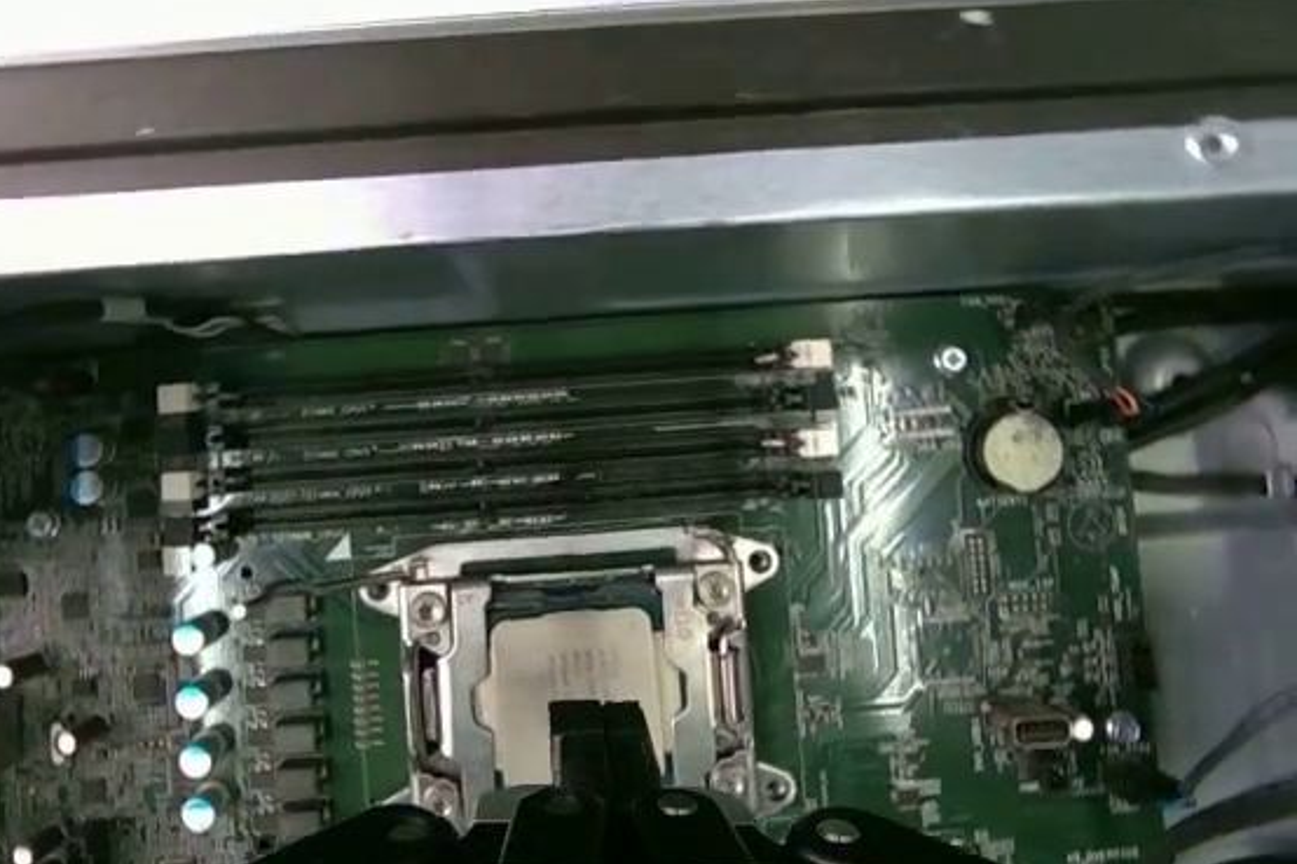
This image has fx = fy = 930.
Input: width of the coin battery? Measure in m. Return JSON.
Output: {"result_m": 0.022}
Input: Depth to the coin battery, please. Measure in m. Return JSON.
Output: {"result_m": 0.226}
